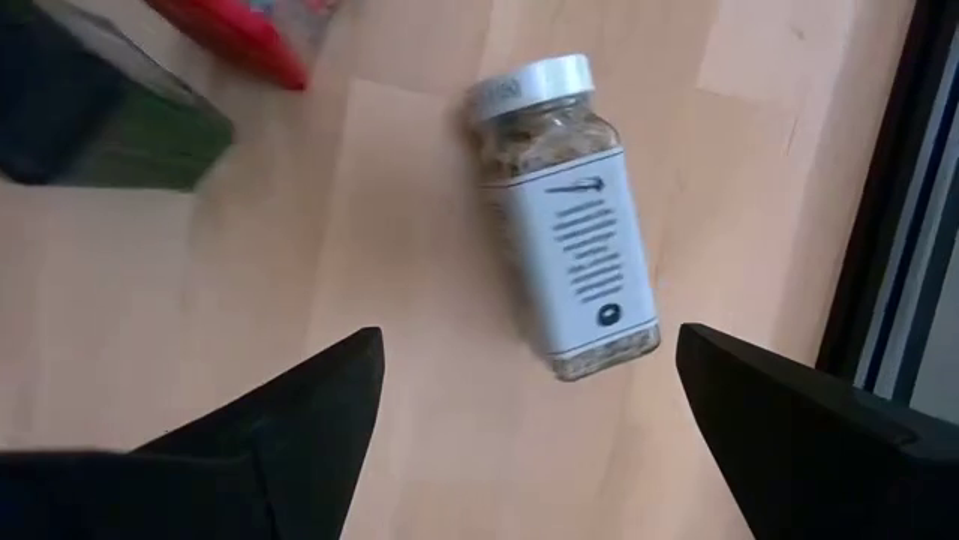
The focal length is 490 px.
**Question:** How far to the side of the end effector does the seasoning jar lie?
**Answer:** Right by 1.5 cm.

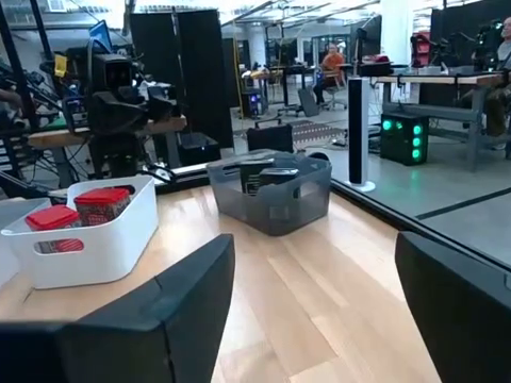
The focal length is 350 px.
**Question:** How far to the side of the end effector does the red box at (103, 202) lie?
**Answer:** Left by 25.4 cm.

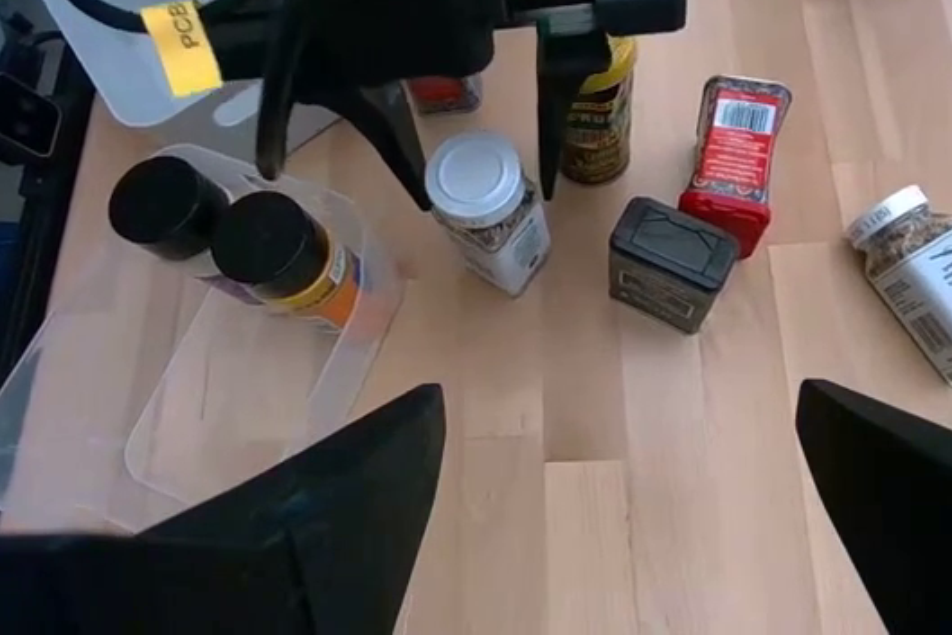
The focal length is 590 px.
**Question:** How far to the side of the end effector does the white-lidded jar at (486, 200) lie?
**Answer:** Left by 4.5 cm.

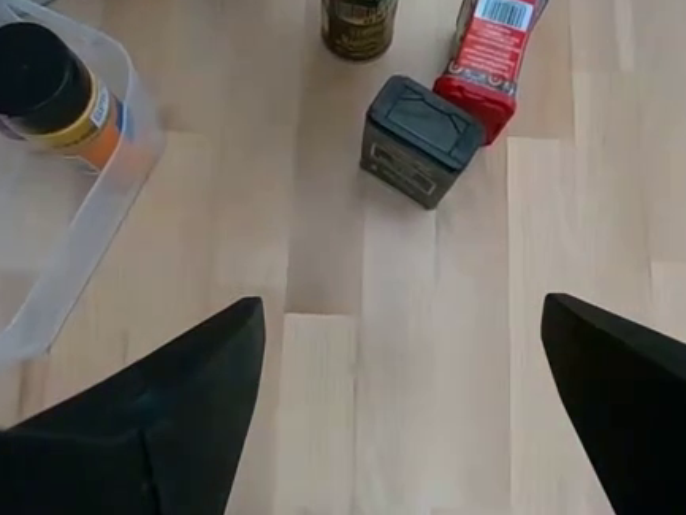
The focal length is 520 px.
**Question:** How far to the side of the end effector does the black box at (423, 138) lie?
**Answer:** Right by 2.5 cm.

